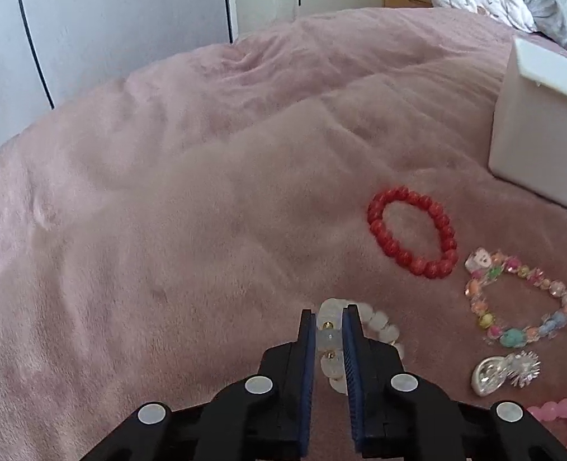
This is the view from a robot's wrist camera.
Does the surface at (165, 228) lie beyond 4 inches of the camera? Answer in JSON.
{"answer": true}
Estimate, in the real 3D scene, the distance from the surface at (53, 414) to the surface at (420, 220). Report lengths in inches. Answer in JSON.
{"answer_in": 9.9}
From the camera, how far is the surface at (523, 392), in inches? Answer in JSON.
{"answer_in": 5.5}
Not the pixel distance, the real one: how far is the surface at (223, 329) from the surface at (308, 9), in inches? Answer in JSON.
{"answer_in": 104.5}
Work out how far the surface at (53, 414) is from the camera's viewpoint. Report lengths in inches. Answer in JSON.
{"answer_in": 4.9}
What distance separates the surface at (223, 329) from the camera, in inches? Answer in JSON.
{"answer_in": 6.4}
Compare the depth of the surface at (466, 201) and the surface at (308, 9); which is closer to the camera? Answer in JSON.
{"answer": "surface at (466, 201)"}
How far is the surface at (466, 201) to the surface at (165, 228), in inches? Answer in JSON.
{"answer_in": 8.3}
